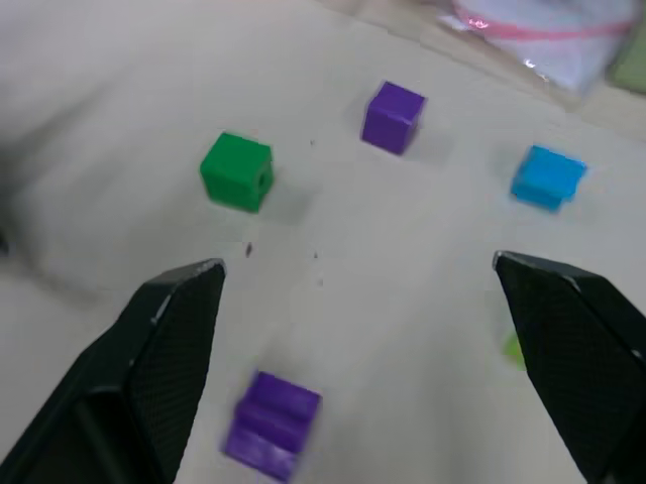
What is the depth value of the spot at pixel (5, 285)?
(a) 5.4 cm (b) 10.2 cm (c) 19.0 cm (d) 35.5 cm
(c) 19.0 cm
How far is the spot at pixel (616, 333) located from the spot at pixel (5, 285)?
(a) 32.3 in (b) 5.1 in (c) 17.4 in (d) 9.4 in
(d) 9.4 in
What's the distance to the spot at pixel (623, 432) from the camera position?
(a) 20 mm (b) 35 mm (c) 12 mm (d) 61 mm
(d) 61 mm
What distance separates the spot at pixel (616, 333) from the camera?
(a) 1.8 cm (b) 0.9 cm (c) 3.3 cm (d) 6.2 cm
(d) 6.2 cm
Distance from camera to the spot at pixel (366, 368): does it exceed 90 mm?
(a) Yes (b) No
(a) Yes
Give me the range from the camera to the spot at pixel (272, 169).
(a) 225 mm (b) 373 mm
(a) 225 mm
